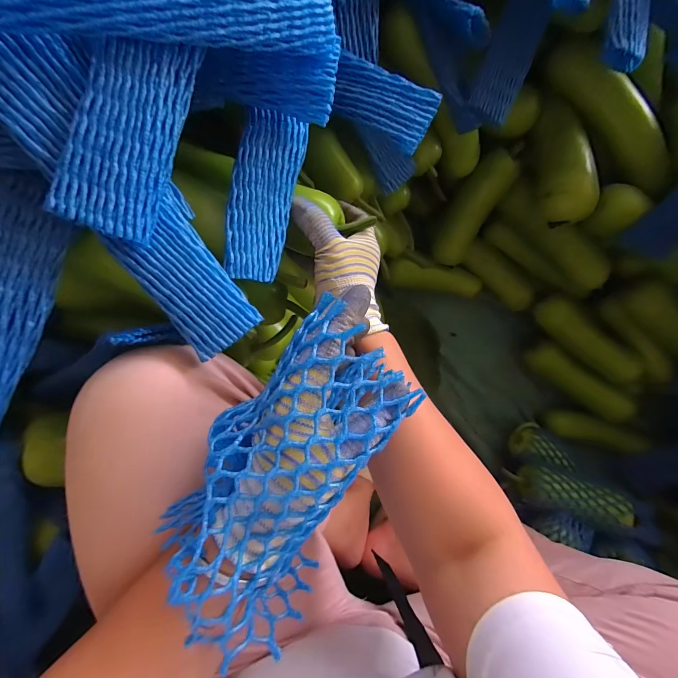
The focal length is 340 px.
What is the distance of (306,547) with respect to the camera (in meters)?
0.330

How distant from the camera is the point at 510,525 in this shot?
0.809 ft

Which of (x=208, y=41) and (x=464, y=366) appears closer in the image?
(x=208, y=41)

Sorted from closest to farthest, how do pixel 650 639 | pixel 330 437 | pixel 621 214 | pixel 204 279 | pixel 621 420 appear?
pixel 330 437
pixel 204 279
pixel 650 639
pixel 621 214
pixel 621 420

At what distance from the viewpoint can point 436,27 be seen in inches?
13.77

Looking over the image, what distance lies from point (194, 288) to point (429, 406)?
0.685 feet

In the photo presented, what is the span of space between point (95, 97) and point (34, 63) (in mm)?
35

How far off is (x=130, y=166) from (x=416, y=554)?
0.331 metres

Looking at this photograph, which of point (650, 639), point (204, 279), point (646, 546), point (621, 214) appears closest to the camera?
point (204, 279)

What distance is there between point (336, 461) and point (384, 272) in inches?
15.45

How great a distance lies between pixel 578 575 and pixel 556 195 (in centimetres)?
45.5

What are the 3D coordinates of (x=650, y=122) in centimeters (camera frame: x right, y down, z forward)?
(38.9, -27.0, 43.0)

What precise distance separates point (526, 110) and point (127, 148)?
49.4 centimetres

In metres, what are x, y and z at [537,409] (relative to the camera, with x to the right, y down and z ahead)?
(0.378, 0.134, 0.657)

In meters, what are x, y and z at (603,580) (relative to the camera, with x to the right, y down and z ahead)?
(0.287, 0.263, 0.375)

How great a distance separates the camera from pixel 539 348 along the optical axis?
2.071ft

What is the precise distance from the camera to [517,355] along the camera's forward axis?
2.143 feet

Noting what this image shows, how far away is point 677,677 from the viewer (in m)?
0.307

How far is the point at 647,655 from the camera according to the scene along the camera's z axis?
0.316 meters

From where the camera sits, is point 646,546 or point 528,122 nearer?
point 528,122

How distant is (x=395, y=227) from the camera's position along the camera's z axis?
1.724 ft

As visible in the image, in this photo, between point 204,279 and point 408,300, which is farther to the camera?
point 408,300

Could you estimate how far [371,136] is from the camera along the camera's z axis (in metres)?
0.394
